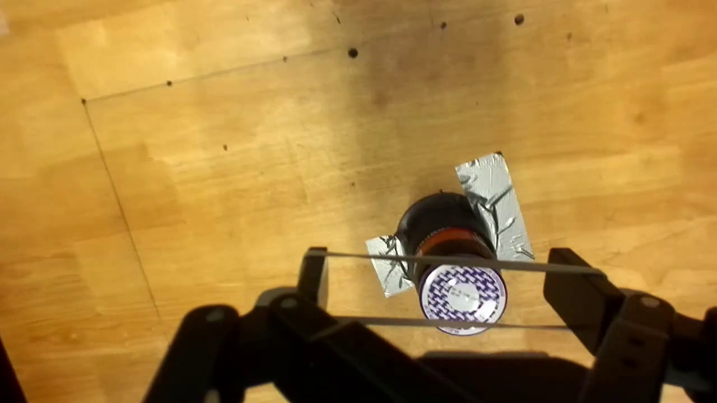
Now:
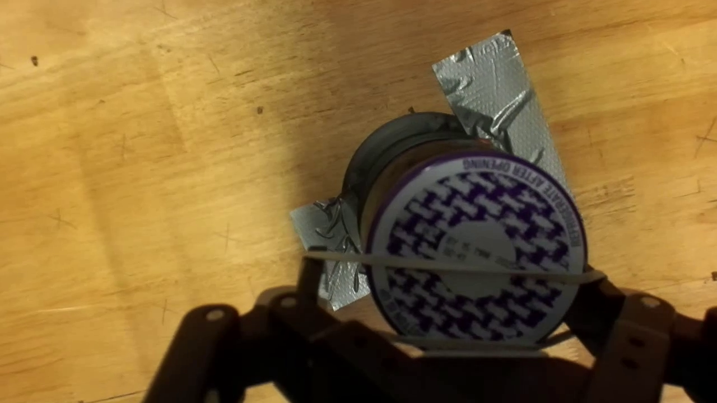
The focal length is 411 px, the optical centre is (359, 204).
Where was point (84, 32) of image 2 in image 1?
[255, 134]
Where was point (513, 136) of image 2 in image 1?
[498, 210]
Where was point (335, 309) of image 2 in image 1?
[386, 297]
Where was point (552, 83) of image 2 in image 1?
[523, 182]
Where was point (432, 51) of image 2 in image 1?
[455, 159]
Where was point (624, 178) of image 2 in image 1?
[561, 238]
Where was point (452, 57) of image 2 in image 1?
[467, 163]
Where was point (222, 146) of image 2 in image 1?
[329, 202]
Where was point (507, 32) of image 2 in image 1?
[499, 153]
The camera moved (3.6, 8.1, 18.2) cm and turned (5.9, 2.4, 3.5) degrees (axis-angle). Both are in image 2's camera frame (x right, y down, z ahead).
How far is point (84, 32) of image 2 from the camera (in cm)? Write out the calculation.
Match in image 1: (255, 134)
Lens distortion: small
With the camera's turn undone = (255, 134) rotated by (-5.9, -2.4, -3.5) degrees = (235, 183)
Parallax in x = 235 - 84 = 151 px
Pixels from centre = 235 - 359 = -124 px
Depth = (focal length * move right - pixels from centre * move ahead) / parallax = (411 * 3.6 - (-124) * 18.2) / 151 = (1479.6 - (-2256.8)) / 151 = 3736.4 / 151 = 24.7 cm
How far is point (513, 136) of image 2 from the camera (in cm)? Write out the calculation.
Match in image 1: (498, 210)
Lens distortion: small
With the camera's turn undone = (498, 210) rotated by (-5.9, -2.4, -3.5) degrees = (481, 244)
Parallax in y = 244 - 136 = 108 px
Pixels from centre = 244 - 204 = 40 px
Depth = (focal length * move down - pixels from centre * move ahead) / parallax = (411 * 8.1 - 40 * 18.2) / 108 = (3329.1 - 728) / 108 = 2601.1 / 108 = 24.1 cm
